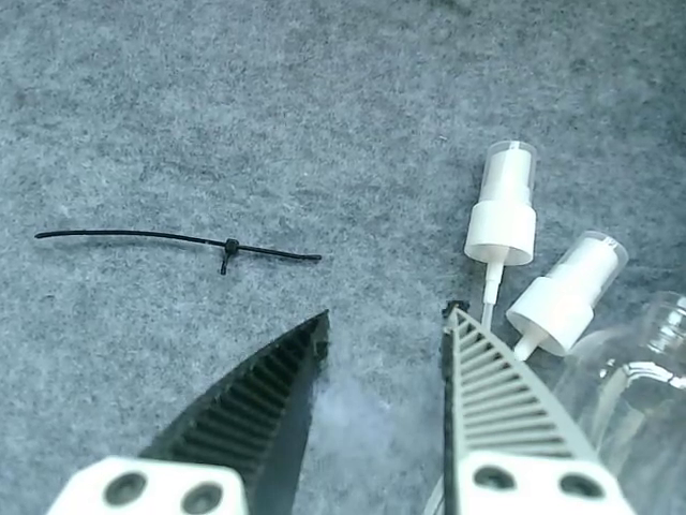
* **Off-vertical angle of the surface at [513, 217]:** 80°
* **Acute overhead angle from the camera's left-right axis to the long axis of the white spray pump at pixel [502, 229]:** 79°
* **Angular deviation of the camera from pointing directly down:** 13°
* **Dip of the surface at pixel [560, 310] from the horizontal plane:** 7°
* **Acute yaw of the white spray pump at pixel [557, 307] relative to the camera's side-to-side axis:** 49°
